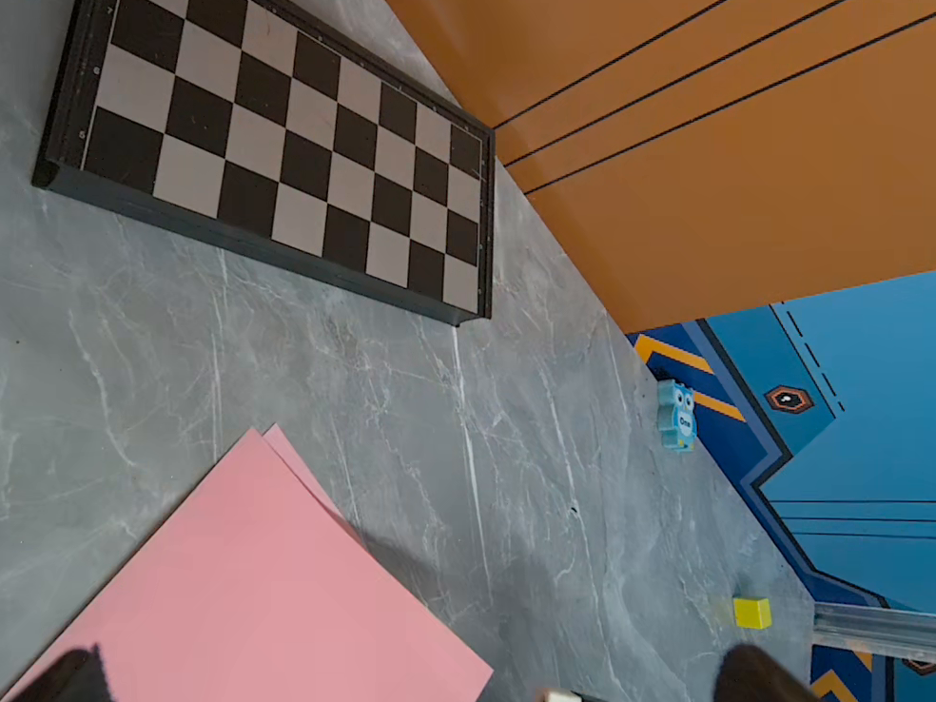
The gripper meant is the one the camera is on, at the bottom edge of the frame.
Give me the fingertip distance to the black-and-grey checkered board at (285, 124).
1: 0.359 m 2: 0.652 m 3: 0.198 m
1
